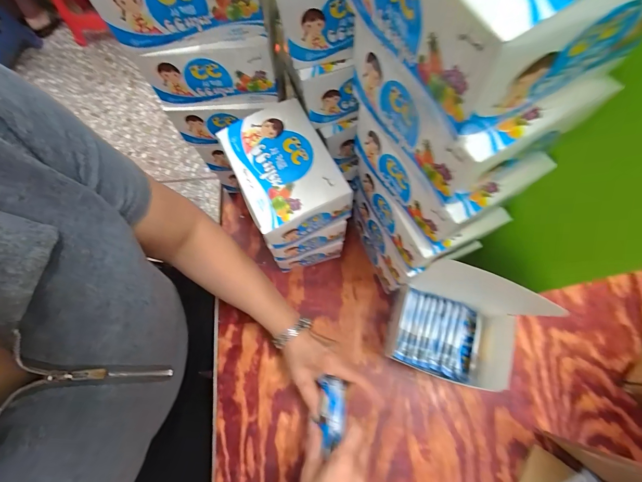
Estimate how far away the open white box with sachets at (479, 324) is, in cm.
38.4
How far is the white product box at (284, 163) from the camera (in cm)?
35.2
